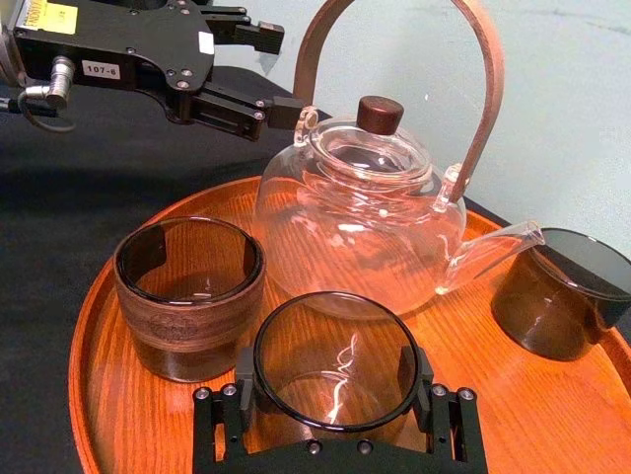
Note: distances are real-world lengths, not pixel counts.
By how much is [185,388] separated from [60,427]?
5.5 centimetres

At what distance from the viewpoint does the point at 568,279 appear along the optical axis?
0.221m

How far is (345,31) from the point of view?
0.532 meters

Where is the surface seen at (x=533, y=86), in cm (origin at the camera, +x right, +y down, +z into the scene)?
(20.2, -14.7, 36.0)

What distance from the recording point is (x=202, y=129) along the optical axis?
18.25 inches

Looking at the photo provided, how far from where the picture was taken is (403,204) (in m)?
0.221

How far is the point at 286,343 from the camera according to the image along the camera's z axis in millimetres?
182

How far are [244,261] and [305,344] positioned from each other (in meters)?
0.059

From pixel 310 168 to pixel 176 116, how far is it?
8.2 centimetres

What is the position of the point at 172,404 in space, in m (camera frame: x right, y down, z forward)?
(-0.070, 0.078, 0.186)

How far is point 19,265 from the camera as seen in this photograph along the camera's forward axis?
9.83 inches

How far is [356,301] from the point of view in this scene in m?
0.183

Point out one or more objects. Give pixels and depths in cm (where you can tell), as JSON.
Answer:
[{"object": "glass", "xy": [334, 390]}, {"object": "tray", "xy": [90, 337], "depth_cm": 20.1}]

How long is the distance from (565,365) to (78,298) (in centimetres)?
30.7

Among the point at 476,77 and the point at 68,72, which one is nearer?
the point at 68,72

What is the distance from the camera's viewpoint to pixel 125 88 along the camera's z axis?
0.223 meters

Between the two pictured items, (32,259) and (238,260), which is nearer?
(238,260)

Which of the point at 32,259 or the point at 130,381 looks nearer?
the point at 130,381
